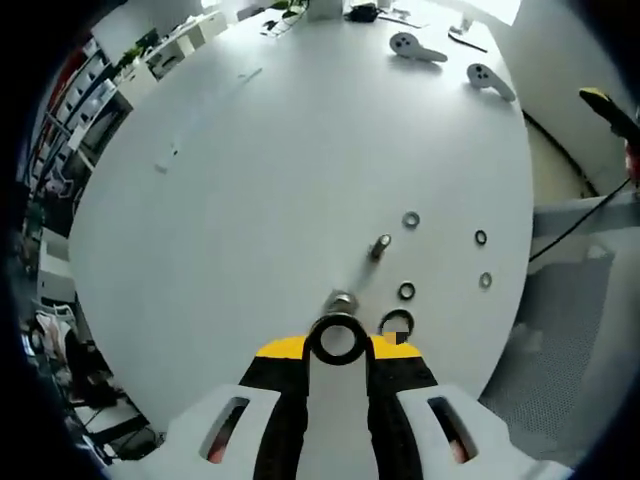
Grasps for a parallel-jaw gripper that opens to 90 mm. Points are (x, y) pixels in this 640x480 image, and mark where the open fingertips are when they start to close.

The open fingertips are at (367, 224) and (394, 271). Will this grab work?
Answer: Yes

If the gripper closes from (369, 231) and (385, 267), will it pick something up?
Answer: Yes

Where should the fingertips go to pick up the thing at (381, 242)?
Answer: [[364, 254], [390, 237]]

